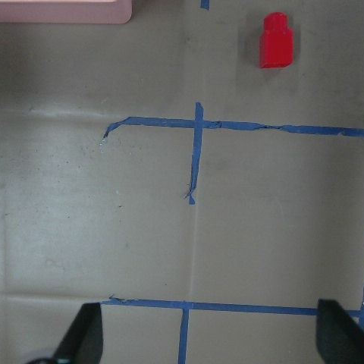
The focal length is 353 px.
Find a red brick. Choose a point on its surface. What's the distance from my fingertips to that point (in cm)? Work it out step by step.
Where the fingertips would meet: pixel (207, 309), depth ≈ 16.0 cm
Red brick: pixel (275, 40), depth ≈ 39.6 cm
Ahead = object depth - fingertip depth = 39.6 - 16.0 = 23.6 cm
Right of the fingertips ≈ 9.4 cm
Down from the fingertips ≈ -21.6 cm
Total distance = √(ahead² + right² + down²) = √(23.6² + 9.4² + (-21.6)²) = 33.3 cm
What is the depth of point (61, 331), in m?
0.481
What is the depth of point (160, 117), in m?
0.437
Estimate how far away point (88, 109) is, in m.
0.436
